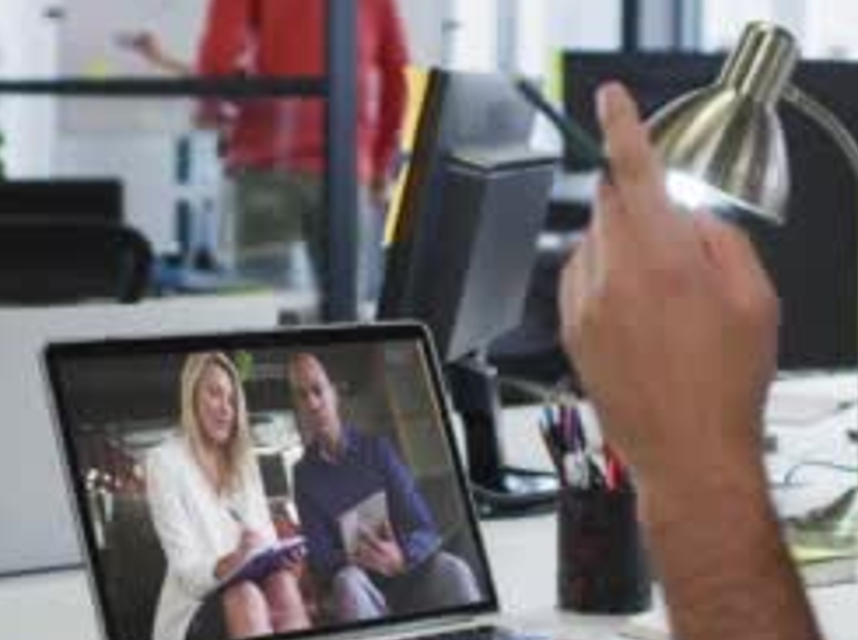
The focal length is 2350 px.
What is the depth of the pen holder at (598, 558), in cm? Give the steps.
Endpoints: (603, 486), (603, 616)
True span ≈ 10.4 cm
Apparent span = 616 − 486 = 130 px
Distance from the camera = focal length × true span / apparent span = 2350 × 10.4 / 130 = 188.0 cm
